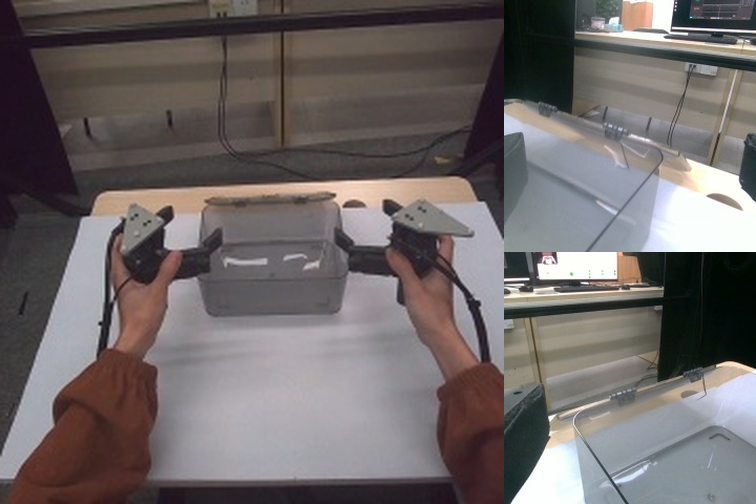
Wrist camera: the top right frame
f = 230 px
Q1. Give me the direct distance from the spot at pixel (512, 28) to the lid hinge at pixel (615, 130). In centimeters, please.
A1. It's about 137.9 cm.

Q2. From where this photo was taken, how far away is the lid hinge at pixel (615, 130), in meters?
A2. About 0.241 m.

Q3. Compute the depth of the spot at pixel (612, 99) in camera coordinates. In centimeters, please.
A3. Close to 164.8 cm.

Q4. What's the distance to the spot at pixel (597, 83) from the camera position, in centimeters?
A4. I'd estimate 165.0 cm.

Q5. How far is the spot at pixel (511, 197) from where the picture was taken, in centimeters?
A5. About 7.7 cm from the camera.

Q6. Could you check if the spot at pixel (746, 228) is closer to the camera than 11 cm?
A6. No.

